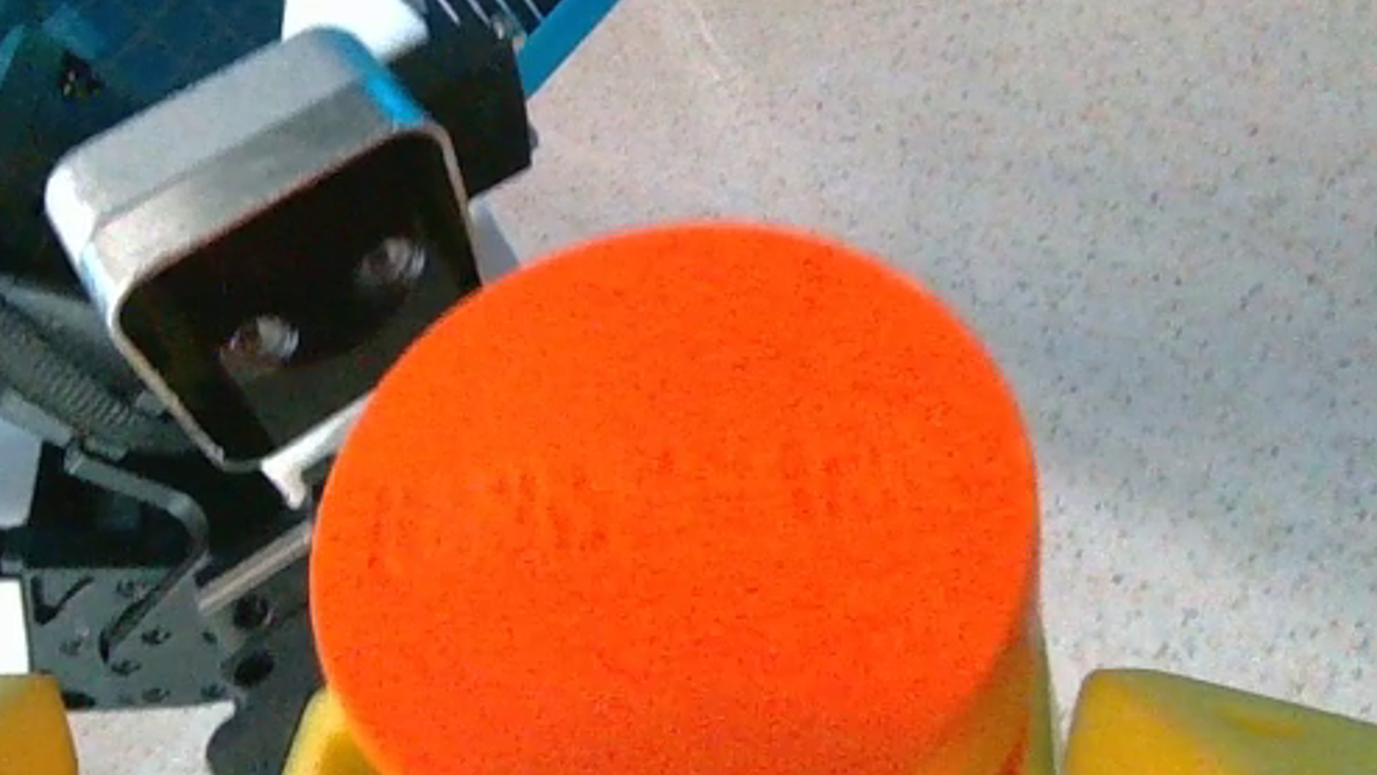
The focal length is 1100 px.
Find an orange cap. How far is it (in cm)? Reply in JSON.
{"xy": [673, 561], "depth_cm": 6.9}
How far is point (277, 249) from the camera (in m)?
0.12
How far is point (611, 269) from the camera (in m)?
0.09
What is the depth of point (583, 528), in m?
0.07
